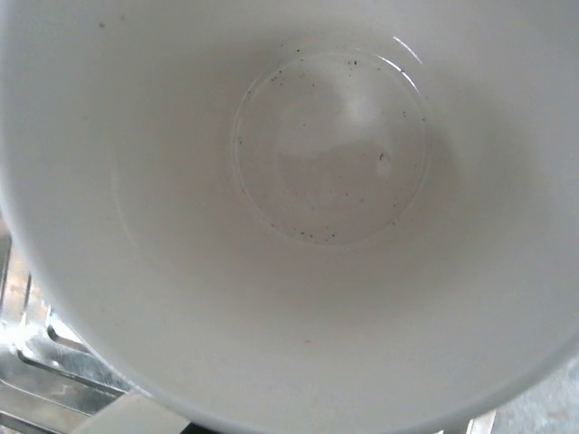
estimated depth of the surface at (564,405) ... 19.1cm.
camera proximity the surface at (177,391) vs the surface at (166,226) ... The surface at (177,391).
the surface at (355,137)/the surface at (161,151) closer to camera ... The surface at (161,151).
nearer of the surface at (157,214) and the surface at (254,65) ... The surface at (157,214).
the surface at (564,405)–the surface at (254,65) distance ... 23.4cm.
